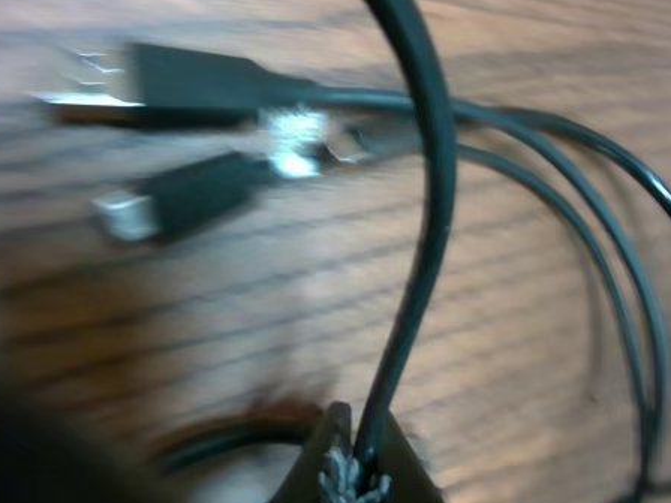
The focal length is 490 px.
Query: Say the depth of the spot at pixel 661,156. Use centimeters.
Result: 16.0 cm
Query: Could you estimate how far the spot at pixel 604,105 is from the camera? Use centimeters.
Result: 14.9 cm
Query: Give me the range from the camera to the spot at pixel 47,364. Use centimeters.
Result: 8.9 cm
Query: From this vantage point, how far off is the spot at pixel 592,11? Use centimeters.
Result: 14.7 cm
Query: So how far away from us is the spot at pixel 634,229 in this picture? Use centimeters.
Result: 15.4 cm
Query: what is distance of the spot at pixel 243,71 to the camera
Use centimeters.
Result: 9.9 cm
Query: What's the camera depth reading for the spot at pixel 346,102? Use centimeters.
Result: 11.0 cm
